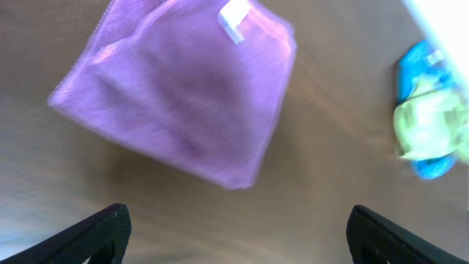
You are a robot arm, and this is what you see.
**Question:** I'm aiming for the cloth near 174,91: left or right from here? Reply in plain English.
**Answer:** Left, I think.

**Question:** Along the approach vector, what's the offset from the TCP to the cloth near 174,91? Reply in plain English.
**Answer:** Approximately 9.9 cm.

